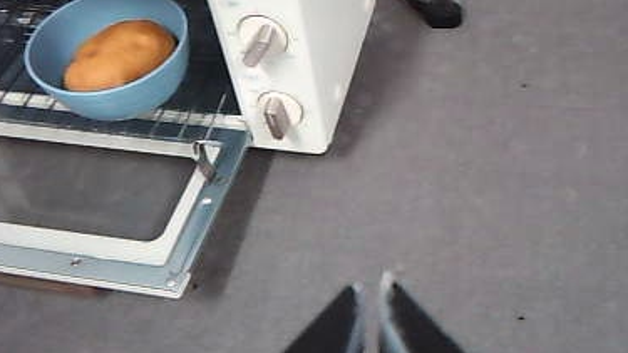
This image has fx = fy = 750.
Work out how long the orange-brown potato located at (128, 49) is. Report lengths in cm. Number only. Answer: 8.2
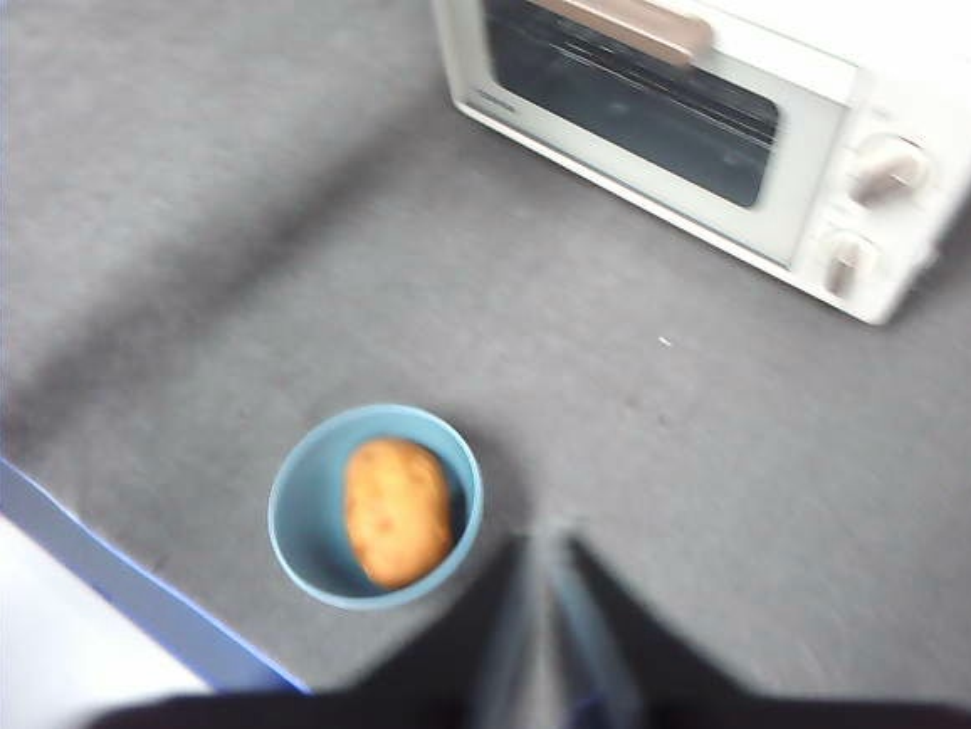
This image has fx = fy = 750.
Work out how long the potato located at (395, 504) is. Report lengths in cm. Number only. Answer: 8.7
